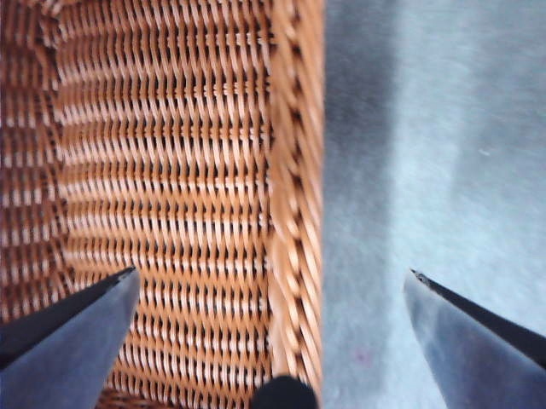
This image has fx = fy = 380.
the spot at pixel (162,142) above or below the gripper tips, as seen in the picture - above
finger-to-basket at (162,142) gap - 10.7 centimetres
